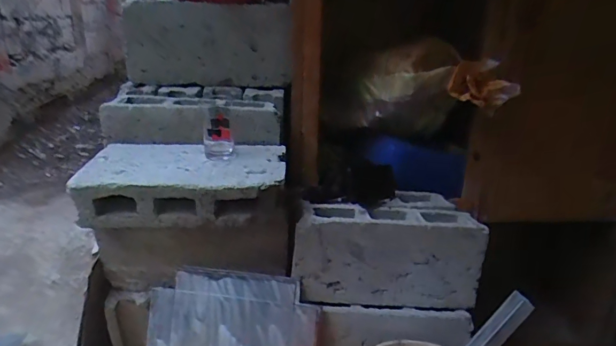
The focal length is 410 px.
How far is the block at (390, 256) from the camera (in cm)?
90.7
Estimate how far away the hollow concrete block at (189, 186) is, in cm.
85.7
